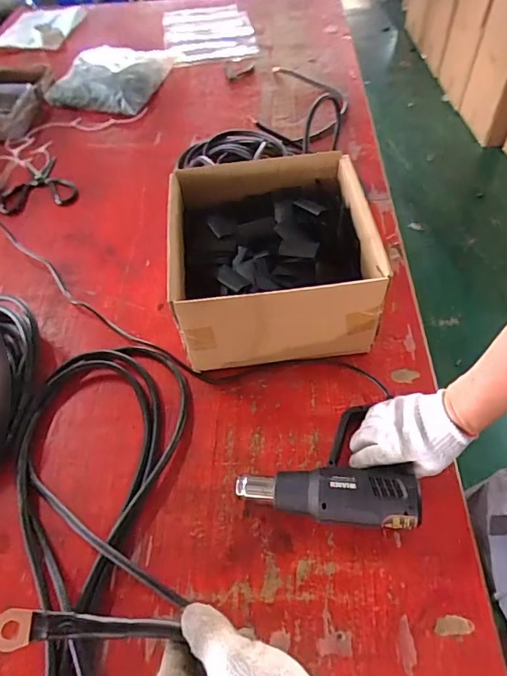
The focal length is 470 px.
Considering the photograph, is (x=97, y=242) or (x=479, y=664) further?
(x=97, y=242)

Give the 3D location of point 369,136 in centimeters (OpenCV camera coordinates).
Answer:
(28.8, -50.1, 116.5)

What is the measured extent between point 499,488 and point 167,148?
3.399ft

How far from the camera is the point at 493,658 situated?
53.3cm

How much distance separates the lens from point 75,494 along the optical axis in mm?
675

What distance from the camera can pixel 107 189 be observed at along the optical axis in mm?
1102

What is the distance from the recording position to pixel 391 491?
57.8 cm

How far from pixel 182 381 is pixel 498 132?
7.398ft

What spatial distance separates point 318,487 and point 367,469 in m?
0.076

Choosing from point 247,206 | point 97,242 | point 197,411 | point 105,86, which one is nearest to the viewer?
point 197,411

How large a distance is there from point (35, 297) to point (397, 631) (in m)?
0.794

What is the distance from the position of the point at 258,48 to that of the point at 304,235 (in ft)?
3.019

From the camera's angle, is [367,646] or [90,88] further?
[90,88]

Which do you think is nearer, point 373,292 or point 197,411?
point 373,292

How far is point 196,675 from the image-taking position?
32.8cm

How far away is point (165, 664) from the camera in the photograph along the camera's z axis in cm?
33.5

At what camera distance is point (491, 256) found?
6.159 ft

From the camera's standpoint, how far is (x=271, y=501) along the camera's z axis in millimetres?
625

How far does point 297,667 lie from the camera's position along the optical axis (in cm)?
30.4

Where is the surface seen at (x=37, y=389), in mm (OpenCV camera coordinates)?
(-336, 79, 732)

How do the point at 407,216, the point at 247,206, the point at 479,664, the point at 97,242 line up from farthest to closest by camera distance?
the point at 407,216 → the point at 97,242 → the point at 247,206 → the point at 479,664

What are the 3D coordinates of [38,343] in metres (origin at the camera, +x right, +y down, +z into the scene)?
(-0.360, 0.010, 0.788)

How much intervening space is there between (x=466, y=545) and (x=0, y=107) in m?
1.392
